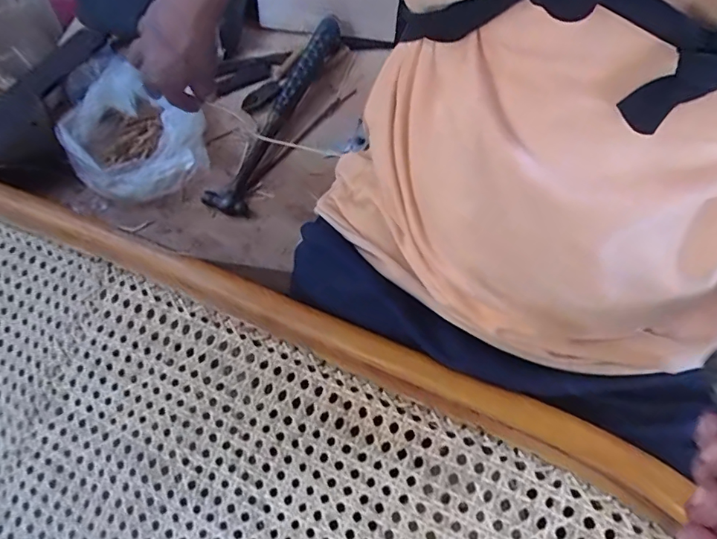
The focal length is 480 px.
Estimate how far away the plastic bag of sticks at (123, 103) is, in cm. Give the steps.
Opposite edges: (99, 76), (207, 168)
True size parallel to the image plane: about 16.9 cm
Size in pixels = sqrt((207 - 99)^2 + (168 - 76)^2) = 142 px
Distance = focal length * true size / size in pixels = 480 * 16.9 / 142 = 57.1 cm
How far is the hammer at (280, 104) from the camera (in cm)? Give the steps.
Opposite edges: (340, 34), (220, 211)
True size parallel to the image plane: about 26.6 cm
Size in pixels = sqrt((340 - 220)^2 + (211 - 34)^2) = 214 px
Distance = focal length * true size / size in pixels = 480 * 26.6 / 214 = 59.7 cm
